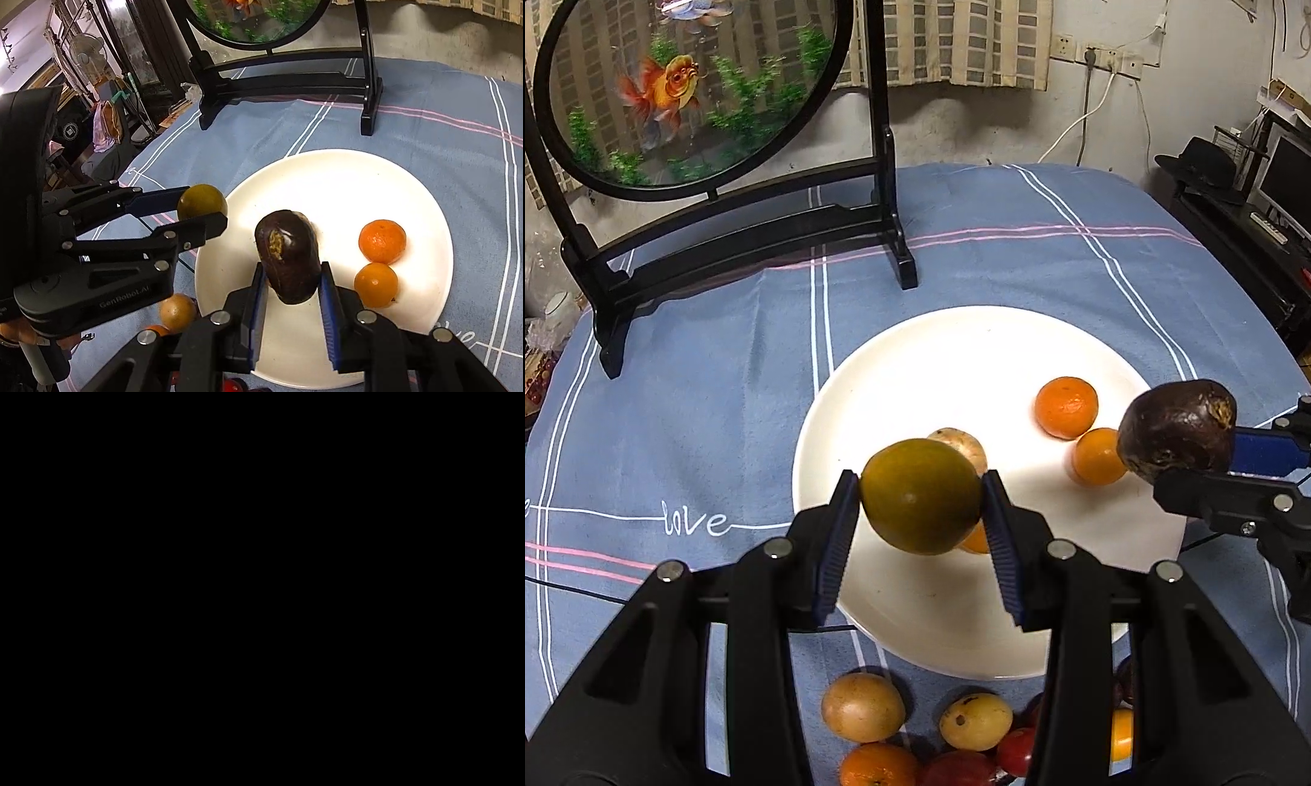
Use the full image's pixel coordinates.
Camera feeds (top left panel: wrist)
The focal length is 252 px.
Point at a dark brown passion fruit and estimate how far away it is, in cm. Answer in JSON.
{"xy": [288, 256], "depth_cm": 9.6}
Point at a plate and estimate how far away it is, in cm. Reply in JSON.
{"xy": [338, 184], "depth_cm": 29.2}
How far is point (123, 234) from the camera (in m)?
0.359
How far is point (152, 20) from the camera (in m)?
0.985
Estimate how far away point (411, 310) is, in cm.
18.8
